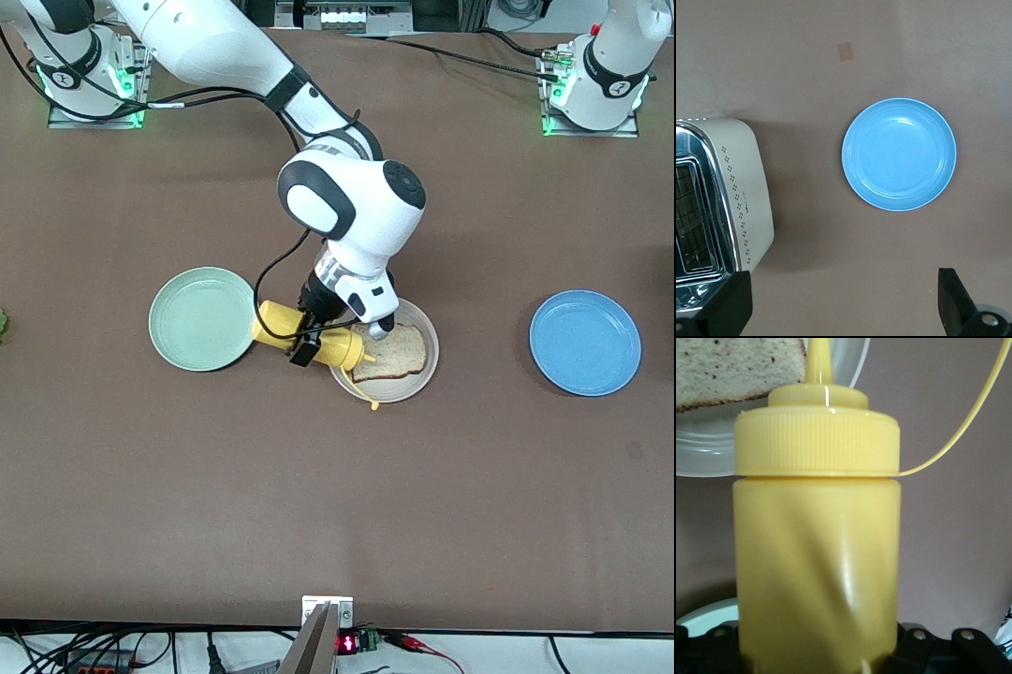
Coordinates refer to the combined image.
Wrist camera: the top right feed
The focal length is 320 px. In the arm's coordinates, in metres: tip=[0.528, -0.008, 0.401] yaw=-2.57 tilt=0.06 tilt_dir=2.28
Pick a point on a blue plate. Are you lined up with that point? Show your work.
Blue plate: at (899, 153)
Going straight down, the gripper lands at: (859, 158)
Offset right in the image ~ 0.071 m
Offset up in the image ~ 0.005 m
Image right, in the arm's axes = (cos(yaw), sin(yaw)) = (cos(-2.57), sin(-2.57)) = (-0.841, -0.541)
Image up, in the arm's axes = (-sin(yaw), cos(yaw)) = (0.541, -0.841)
Move = offset right * image right + offset up * image up = 0.071 * (-0.841, -0.541) + 0.005 * (0.541, -0.841) = (-0.057, -0.043) m
Target = tip + move = (0.528, -0.008) + (-0.057, -0.043) = (0.471, -0.051) m
Distance to move = sqrt((-0.057)**2 + (-0.043)**2) = 0.071 m
Lined up (within 0.02 m)? 0.071 >= 0.02, so no
